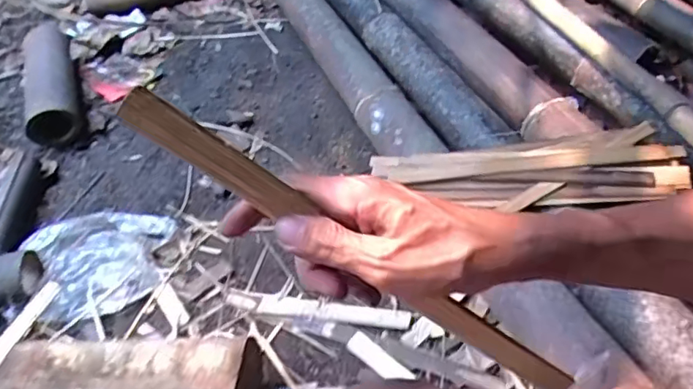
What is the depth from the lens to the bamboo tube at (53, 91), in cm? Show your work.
Edges: (50, 21), (55, 146)
Real size across the line of sight ≈ 24.8 cm
Apparent size = √((55 − 50)² + (146 − 21)²) = 125 px
Focal length ≈ 540 px
Distance = focal length × real size / apparent size = 540 × 24.8 / 125 = 107.1 cm
